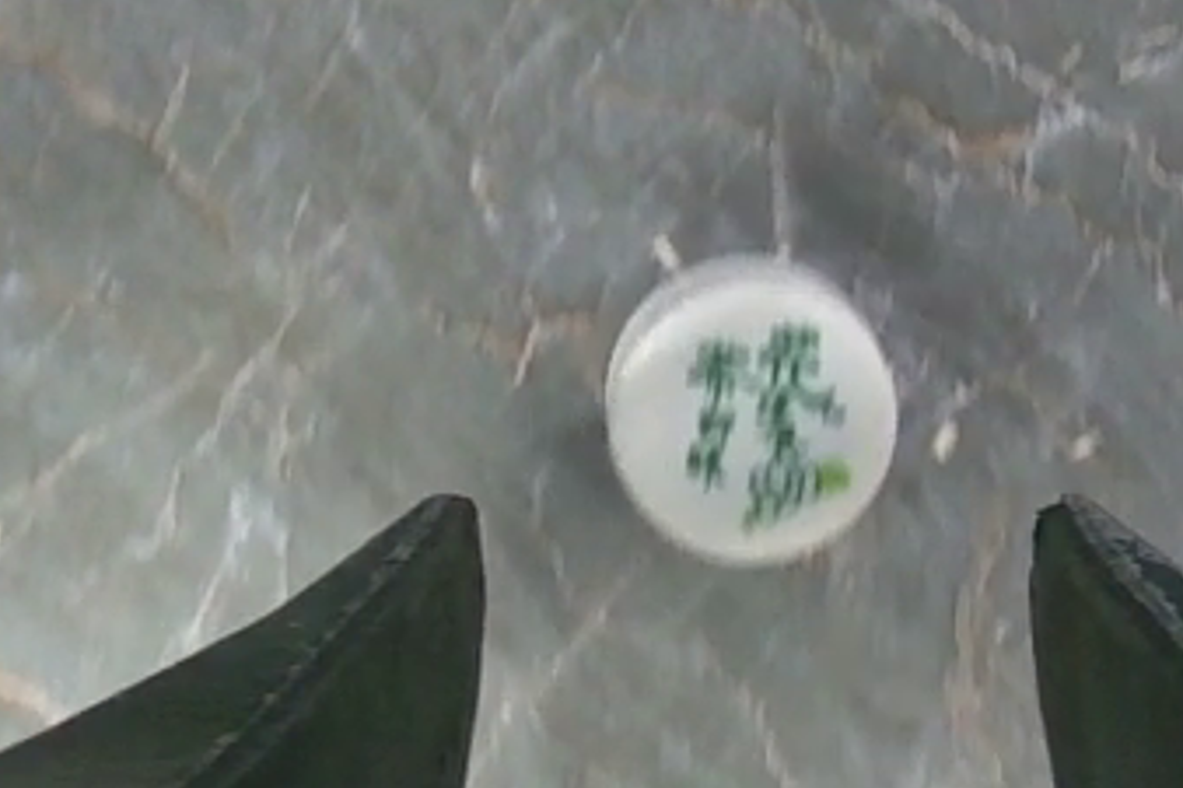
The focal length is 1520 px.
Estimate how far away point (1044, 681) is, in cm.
14.0
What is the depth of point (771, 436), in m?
0.153
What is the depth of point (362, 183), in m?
0.155
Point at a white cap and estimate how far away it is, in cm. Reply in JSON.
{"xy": [743, 372], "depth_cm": 15.1}
